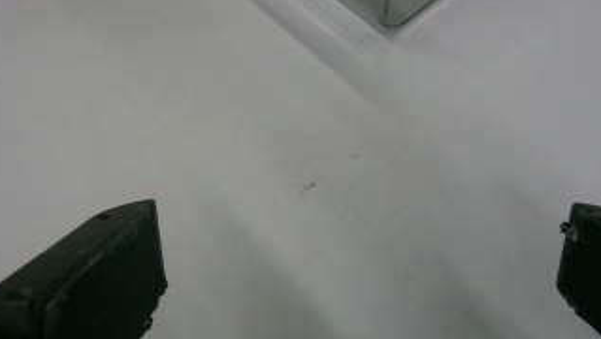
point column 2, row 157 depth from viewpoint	15.5 cm.
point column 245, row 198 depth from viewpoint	13.8 cm.
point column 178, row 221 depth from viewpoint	13.8 cm.
